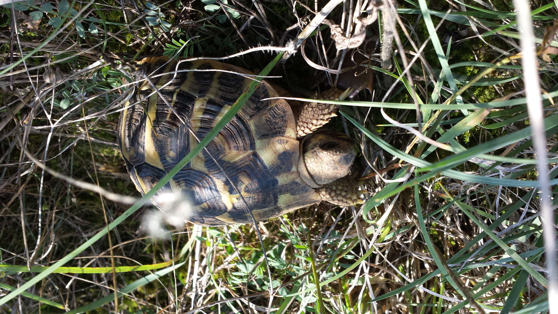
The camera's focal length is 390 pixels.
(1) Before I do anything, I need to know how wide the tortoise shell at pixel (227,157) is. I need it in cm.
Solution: 11.6 cm
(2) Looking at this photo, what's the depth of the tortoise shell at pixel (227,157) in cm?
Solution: 27.3 cm
